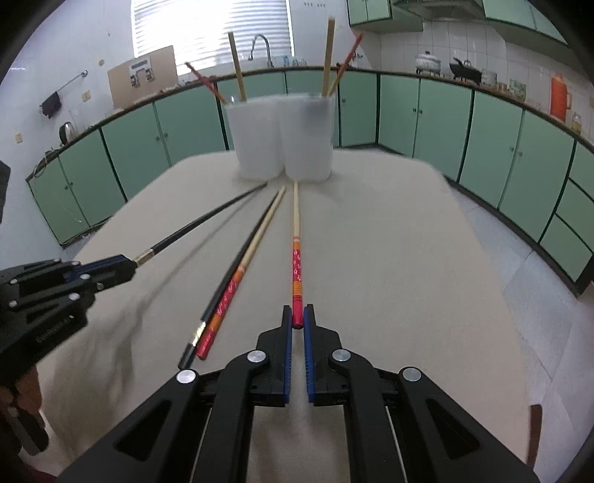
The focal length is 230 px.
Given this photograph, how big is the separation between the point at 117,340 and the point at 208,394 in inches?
5.86

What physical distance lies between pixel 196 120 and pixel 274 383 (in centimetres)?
164.5

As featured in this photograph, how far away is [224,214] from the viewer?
267 mm

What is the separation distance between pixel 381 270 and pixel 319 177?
17.6 centimetres

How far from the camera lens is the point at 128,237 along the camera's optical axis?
0.256 meters

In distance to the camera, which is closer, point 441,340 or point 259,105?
point 441,340

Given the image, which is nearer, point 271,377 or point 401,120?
point 271,377

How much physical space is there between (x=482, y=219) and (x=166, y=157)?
2.110 meters

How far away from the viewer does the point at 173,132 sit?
122.6 cm

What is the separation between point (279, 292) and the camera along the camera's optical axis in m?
0.173

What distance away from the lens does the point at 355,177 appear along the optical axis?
1.040 ft

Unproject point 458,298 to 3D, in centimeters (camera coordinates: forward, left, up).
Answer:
(15.0, -13.2, -3.7)

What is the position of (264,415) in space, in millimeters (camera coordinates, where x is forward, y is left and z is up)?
(106, 18, -93)

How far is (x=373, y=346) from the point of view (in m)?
0.133

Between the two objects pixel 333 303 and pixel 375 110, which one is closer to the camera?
pixel 333 303

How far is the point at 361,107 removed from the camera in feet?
5.364

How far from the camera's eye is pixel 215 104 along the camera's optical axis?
1228 mm

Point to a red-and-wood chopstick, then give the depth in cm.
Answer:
(296, 238), 21.0 cm
